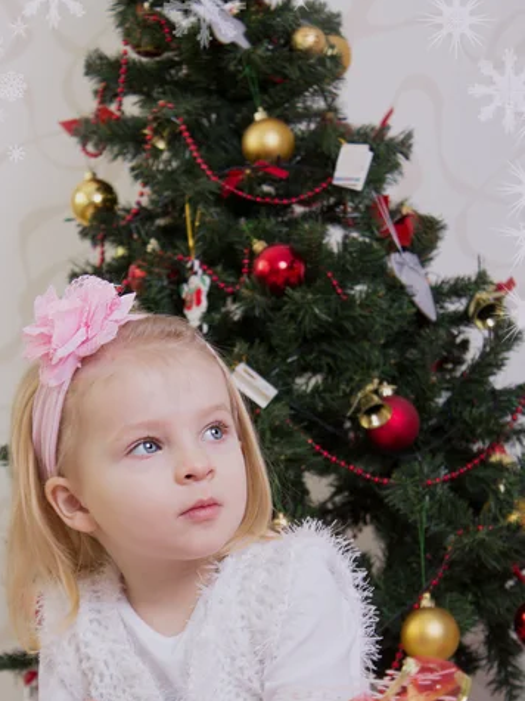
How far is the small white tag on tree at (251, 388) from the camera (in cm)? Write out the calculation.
Edge pixels: (233, 369), (271, 402)
Real size: about 5.4 cm
Size in the image = sqrt((271 - 233)^2 + (402 - 369)^2) = 50 px
Focal length: about 2010 px
Depth = focal length * real size / size in the image = 2010 * 5.4 / 50 = 217.1 cm
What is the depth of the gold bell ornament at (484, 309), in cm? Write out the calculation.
Edge pixels: (486, 289), (486, 330)
Real size: about 4.6 cm
Size in the image = 330 - 289 = 41 px
Depth = focal length * real size / size in the image = 2010 * 4.6 / 41 = 225.5 cm
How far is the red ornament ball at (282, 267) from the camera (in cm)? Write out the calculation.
Edge pixels: (252, 268), (305, 268)
Real size: about 5.8 cm
Size in the image = 305 - 252 = 53 px
Depth = focal length * real size / size in the image = 2010 * 5.8 / 53 = 220.0 cm
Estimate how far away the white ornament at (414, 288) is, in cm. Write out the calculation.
Edge pixels: (391, 253), (436, 320)
Real size: about 9.1 cm
Size in the image = sqrt((436 - 391)^2 + (320 - 253)^2) = 81 px
Depth = focal length * real size / size in the image = 2010 * 9.1 / 81 = 225.8 cm
